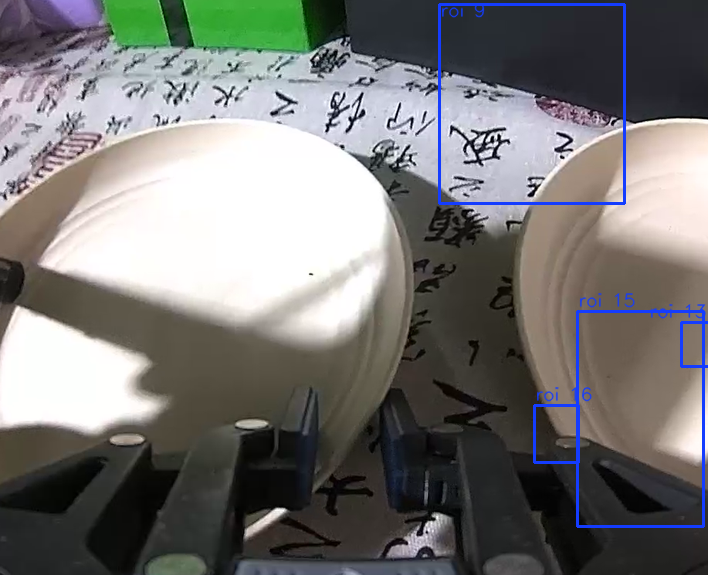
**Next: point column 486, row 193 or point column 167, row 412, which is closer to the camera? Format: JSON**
{"result": "point column 167, row 412"}

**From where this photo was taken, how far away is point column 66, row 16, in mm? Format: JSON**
{"result_mm": 416}

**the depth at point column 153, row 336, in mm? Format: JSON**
{"result_mm": 197}

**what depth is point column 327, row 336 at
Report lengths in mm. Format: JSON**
{"result_mm": 182}

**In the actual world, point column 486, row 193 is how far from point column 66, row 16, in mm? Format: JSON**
{"result_mm": 404}

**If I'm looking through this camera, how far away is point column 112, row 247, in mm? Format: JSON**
{"result_mm": 218}

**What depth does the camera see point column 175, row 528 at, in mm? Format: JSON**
{"result_mm": 63}

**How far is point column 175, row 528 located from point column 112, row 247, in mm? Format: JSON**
{"result_mm": 179}

